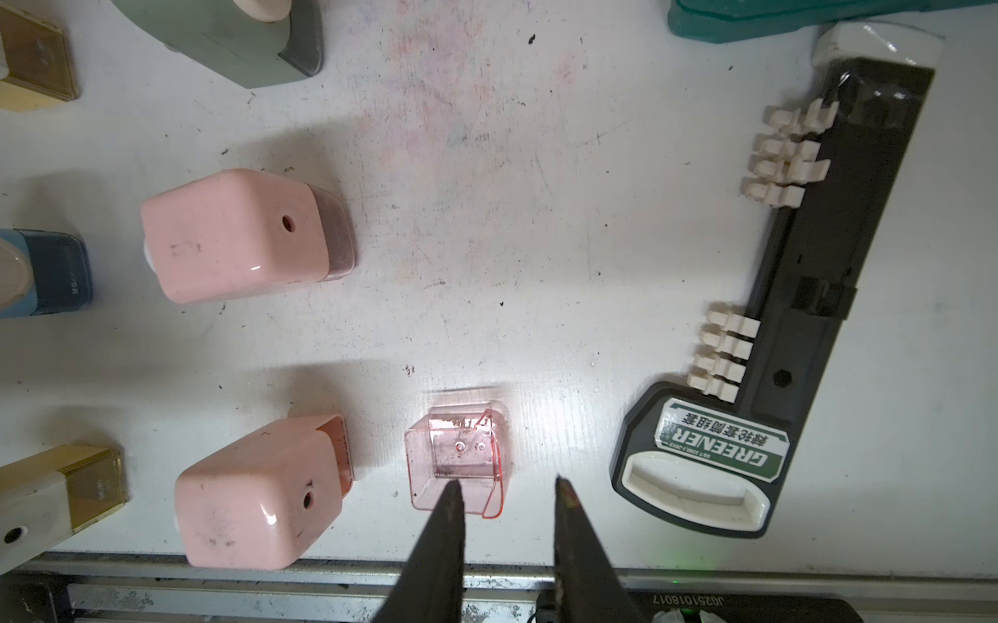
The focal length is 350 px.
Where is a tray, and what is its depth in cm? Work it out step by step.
Position in the image: (459, 463)
Edge pixels: (408, 464), (508, 460)
Apparent span = √((508 - 408)² + (464 - 460)²) = 100 px
Real span ≈ 7.0 cm
Distance = focal length × real span / apparent span = 350 × 7.0 / 100 = 24.5 cm
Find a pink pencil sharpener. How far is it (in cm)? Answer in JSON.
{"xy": [259, 501], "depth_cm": 18.0}
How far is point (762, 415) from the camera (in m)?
0.20
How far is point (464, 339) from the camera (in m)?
0.24
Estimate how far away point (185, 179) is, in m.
0.25
